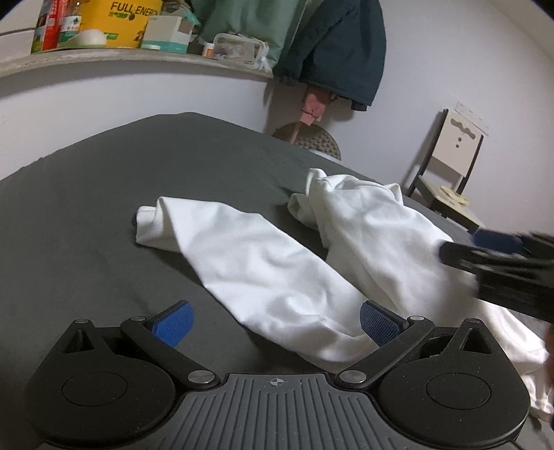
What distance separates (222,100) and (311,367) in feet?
3.015

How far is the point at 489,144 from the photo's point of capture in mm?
1294

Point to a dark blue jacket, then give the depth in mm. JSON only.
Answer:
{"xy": [346, 51], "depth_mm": 1003}

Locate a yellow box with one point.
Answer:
(135, 21)

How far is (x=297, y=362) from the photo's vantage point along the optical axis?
0.595 feet

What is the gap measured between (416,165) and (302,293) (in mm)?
1763

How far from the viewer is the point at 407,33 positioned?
1.108 metres

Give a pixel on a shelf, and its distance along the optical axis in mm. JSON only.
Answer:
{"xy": [121, 57], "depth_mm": 301}

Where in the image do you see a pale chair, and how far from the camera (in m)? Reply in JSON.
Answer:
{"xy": [454, 162], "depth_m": 1.402}

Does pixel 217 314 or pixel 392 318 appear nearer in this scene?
pixel 392 318

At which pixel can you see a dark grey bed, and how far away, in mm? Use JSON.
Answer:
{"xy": [86, 208], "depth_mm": 224}

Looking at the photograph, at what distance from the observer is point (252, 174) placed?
0.401 meters

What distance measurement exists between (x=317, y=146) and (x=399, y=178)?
0.631 meters

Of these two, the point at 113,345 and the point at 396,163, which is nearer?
the point at 113,345

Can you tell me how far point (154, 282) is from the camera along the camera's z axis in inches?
7.69

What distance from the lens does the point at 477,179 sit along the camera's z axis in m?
1.441

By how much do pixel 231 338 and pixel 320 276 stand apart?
3.46 inches

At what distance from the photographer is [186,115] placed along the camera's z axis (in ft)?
1.888

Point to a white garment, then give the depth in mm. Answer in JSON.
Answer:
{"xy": [277, 263], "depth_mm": 217}

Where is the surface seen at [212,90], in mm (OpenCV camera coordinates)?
(-202, -478, 727)

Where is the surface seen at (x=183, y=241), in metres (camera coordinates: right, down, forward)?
(-0.075, 0.003, 0.206)

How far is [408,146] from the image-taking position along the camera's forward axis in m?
1.529

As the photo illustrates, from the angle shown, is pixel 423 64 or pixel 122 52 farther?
pixel 423 64
